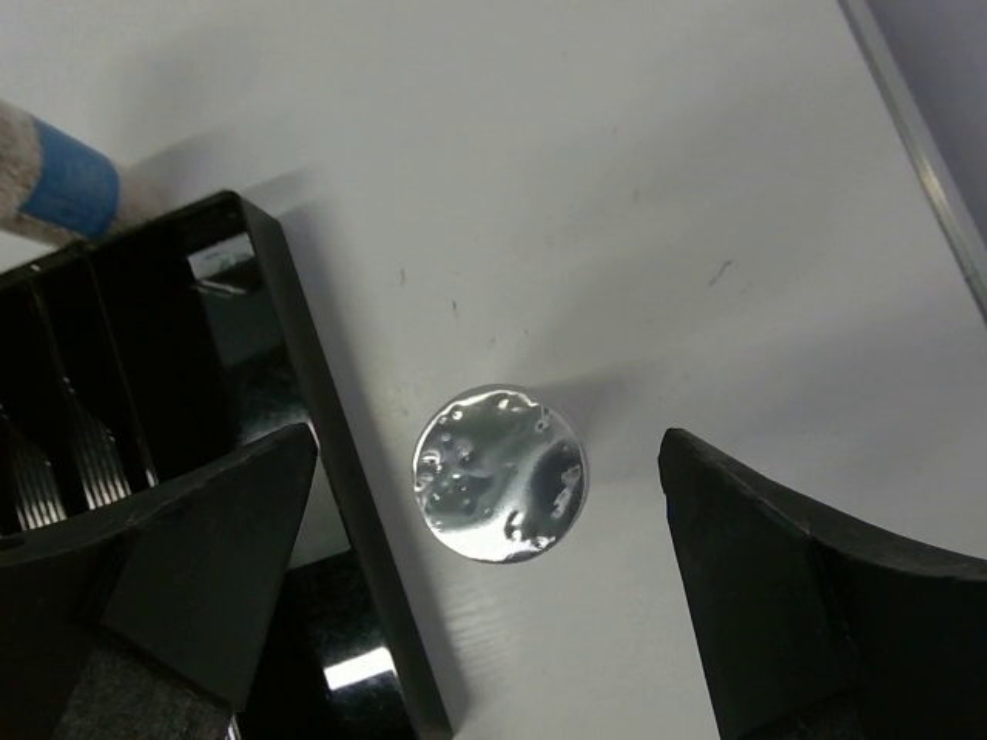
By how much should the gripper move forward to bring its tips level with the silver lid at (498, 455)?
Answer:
approximately 2.2 cm
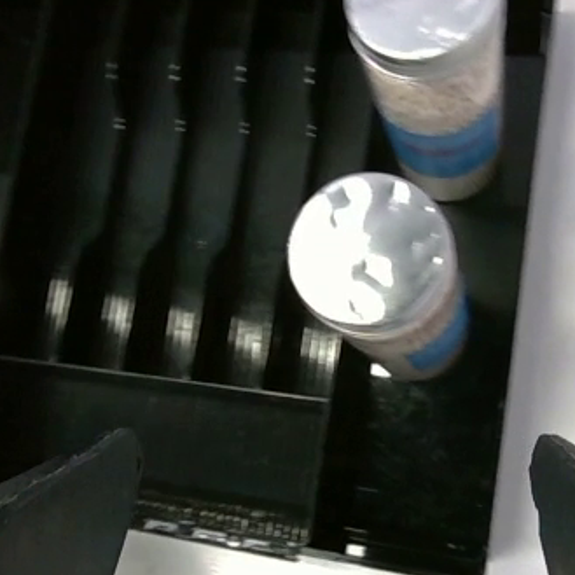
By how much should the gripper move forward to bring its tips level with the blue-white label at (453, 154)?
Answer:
approximately 20.7 cm
